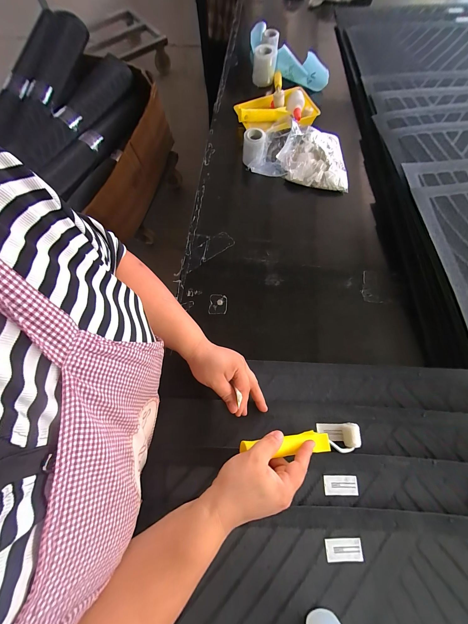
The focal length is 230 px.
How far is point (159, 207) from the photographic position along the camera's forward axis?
138.4 cm

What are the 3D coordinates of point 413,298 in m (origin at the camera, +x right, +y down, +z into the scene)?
(0.358, -0.028, 0.463)

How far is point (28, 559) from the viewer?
158mm

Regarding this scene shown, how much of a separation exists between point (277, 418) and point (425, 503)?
0.23 m

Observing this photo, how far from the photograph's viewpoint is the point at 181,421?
0.39m

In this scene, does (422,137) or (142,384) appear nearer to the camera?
(142,384)

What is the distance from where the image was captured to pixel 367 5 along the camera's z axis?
77.4 centimetres

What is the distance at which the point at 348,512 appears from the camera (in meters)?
0.35

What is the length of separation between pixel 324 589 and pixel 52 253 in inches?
20.90

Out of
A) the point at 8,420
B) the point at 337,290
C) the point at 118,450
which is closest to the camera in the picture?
the point at 8,420

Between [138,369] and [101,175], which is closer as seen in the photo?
[138,369]

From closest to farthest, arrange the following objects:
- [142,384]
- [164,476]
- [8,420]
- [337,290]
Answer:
1. [8,420]
2. [142,384]
3. [164,476]
4. [337,290]

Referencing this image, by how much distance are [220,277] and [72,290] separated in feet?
1.04

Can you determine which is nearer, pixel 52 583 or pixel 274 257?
pixel 52 583

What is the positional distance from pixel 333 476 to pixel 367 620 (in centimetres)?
16.3

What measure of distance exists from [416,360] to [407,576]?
305 mm

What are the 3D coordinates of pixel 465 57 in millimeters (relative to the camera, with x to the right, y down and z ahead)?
(689, -758, 674)

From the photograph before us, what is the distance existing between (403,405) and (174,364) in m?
0.40

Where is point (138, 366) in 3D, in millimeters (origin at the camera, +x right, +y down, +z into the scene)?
(-108, 62, 260)

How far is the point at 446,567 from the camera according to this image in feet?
1.08

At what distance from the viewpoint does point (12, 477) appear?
15.7 centimetres

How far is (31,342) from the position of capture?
165 mm

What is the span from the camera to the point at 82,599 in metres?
0.19
